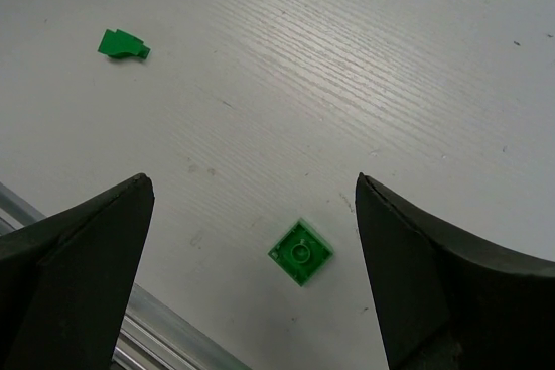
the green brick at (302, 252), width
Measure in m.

0.034

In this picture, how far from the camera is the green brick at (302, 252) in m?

0.269

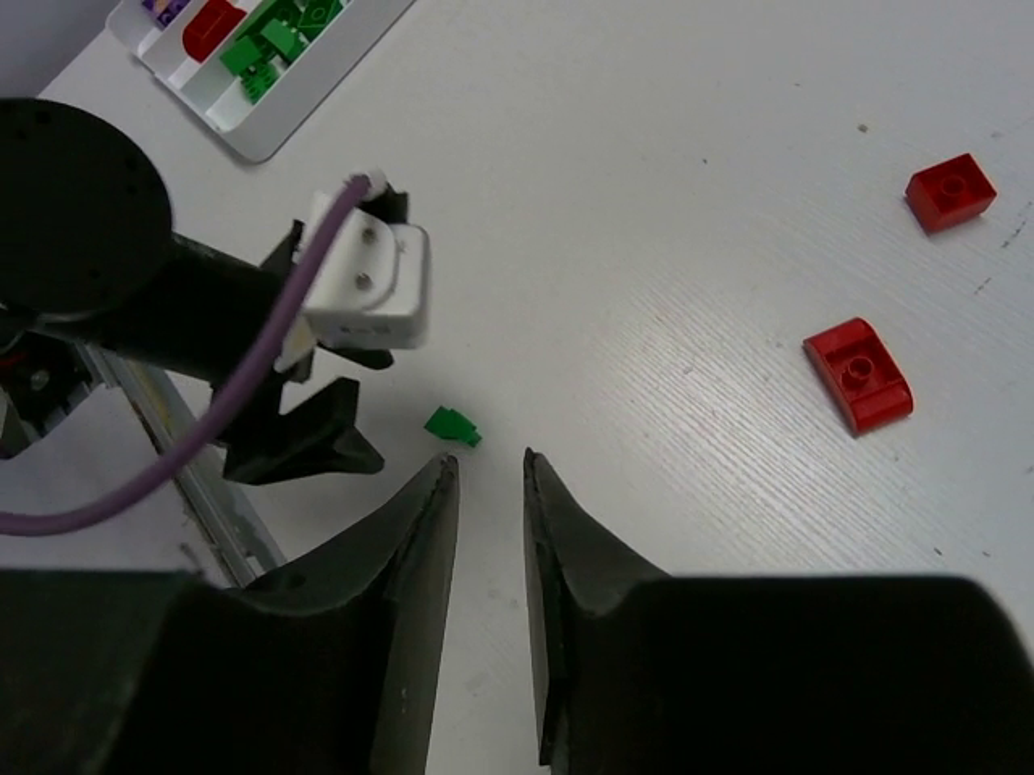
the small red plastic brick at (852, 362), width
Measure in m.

0.037

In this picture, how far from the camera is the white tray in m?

0.533

